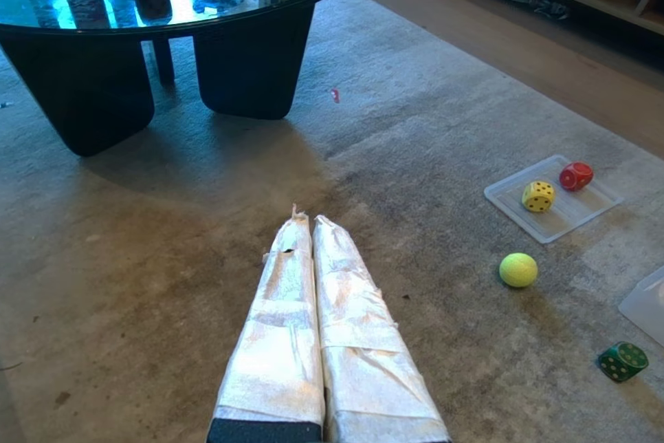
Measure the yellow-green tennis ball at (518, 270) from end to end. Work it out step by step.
Actual span ≈ 6.4 cm
Endpoints: (518, 253), (518, 287)
Span in the image = 287 - 253 = 34 px
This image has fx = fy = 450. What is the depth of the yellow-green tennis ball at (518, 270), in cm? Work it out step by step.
Depth = focal length * actual span / span in the image = 450 * 6.4 / 34 = 84.7 cm
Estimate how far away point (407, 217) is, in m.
0.98
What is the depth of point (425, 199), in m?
1.01
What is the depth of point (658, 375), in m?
0.76
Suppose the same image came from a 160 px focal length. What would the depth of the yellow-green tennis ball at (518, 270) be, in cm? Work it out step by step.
Depth = focal length * actual span / span in the image = 160 * 6.4 / 34 = 30.1 cm
